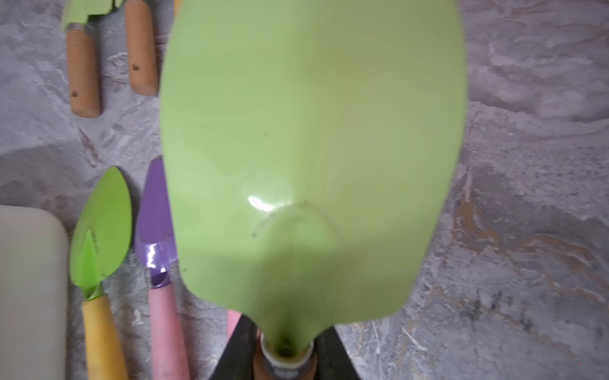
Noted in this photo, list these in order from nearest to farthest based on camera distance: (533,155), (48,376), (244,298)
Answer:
(244,298), (533,155), (48,376)

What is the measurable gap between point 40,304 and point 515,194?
371 millimetres

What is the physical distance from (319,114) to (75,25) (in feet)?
1.064

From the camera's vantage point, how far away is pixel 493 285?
0.495ft

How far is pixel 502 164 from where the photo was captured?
0.512ft

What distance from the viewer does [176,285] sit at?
0.189 m

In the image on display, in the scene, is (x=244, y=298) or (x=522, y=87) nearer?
(x=244, y=298)

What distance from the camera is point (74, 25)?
0.694ft

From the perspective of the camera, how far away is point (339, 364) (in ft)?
0.210

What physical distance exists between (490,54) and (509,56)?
0.035 feet

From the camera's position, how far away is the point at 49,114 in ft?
0.774

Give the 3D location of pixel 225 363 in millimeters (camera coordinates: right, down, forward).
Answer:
(-23, 46, 63)

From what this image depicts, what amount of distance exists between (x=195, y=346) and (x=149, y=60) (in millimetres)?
240

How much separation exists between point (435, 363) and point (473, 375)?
2.0 cm

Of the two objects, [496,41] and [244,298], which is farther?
[496,41]

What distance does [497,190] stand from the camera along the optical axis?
0.509 ft

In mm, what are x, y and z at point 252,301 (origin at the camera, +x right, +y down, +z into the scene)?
(-16, 31, 67)

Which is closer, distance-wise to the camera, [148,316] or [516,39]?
[516,39]

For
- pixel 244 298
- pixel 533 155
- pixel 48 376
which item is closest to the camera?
pixel 244 298

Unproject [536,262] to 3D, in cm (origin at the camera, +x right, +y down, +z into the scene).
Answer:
(13.9, 4.1, 14.8)

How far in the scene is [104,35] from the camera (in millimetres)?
231

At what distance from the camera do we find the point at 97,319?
168 mm

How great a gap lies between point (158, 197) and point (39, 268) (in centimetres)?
12.3
